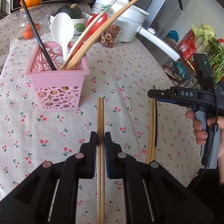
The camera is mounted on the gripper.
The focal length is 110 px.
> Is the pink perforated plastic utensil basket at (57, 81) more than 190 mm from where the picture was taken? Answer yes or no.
no
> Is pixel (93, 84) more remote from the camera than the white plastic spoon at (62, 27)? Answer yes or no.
yes
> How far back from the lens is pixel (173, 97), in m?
~0.148 m
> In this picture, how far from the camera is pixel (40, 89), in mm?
~114 mm
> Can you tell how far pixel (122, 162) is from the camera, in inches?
~2.9 in
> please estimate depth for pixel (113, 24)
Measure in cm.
~24.6 cm
